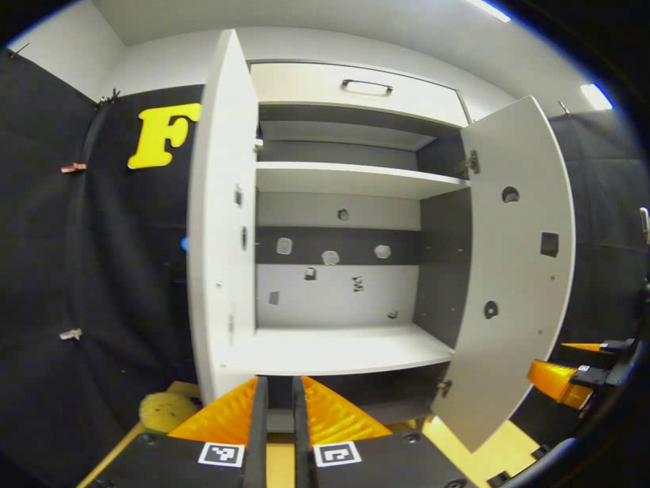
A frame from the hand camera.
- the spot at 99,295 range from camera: 0.598 m
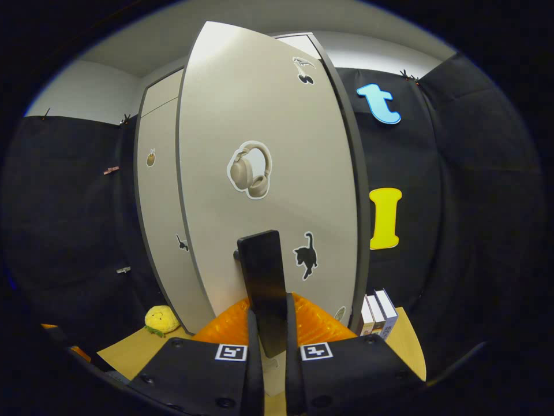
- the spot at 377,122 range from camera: 0.613 m
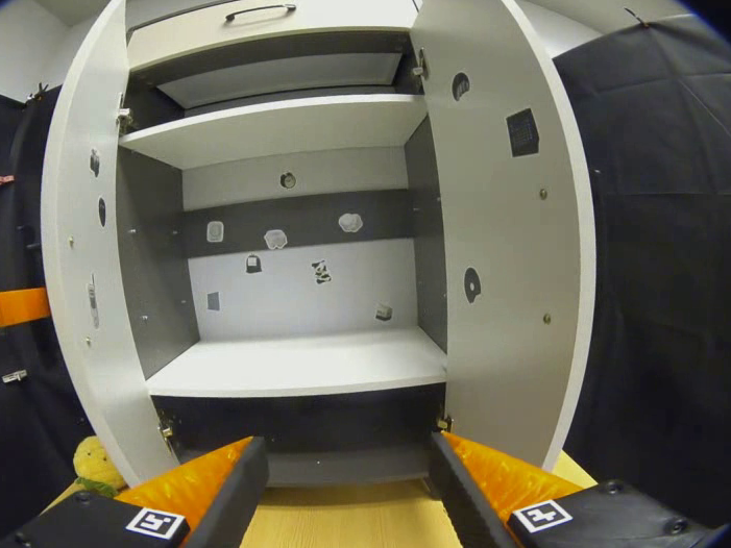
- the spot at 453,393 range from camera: 0.418 m
